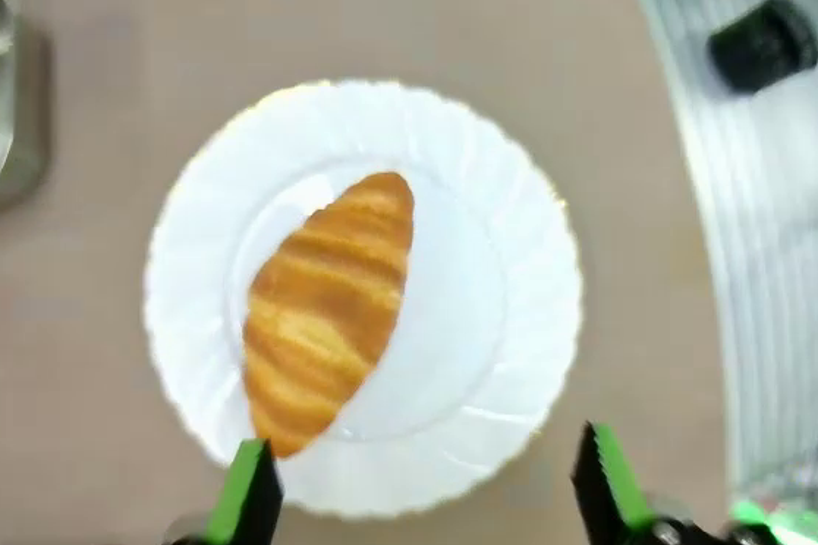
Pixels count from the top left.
Distance, the plate near (465, 384) to the bread near (324, 298)? Measure in centimetres. Round it.
9 cm
Would a 4 cm slot accommodate the bread widthwise?
no
Actual length of the bread, please. Measure in centimetres. Round it.
13 cm
